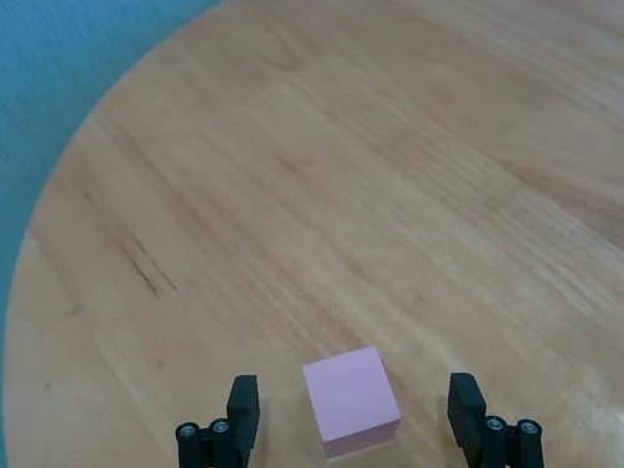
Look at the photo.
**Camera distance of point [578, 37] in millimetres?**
About 340 mm.

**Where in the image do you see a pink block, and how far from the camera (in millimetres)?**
[353, 399], 173 mm

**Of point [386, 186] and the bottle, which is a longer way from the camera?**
Not found.

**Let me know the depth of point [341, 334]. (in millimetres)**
About 220 mm.

